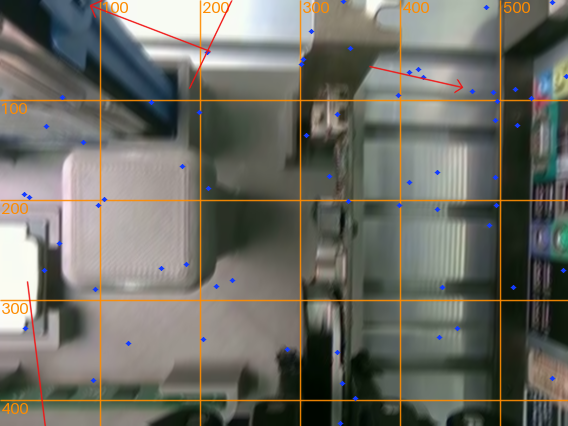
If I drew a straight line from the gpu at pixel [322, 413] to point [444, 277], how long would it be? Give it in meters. 0.125
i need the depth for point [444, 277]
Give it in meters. 0.236
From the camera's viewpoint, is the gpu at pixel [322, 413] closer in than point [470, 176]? yes
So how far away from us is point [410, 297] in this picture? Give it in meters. 0.237
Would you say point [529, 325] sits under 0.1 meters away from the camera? no
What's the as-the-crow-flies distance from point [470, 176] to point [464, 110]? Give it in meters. 0.034
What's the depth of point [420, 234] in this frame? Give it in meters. 0.237
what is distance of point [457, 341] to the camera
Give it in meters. 0.236
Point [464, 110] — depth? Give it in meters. 0.238
